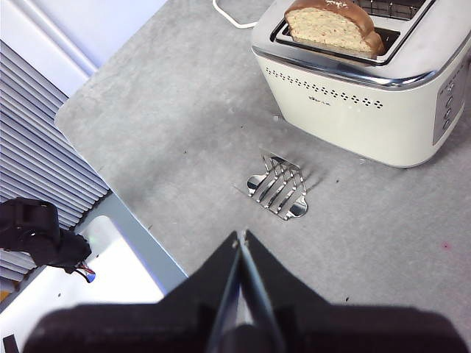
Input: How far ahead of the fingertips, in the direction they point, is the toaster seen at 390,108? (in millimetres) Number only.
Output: 245
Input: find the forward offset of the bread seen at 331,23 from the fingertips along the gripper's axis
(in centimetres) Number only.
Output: 27.0
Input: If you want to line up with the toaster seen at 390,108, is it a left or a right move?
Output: right
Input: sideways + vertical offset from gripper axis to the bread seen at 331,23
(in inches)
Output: right: 3.6 and up: 3.7
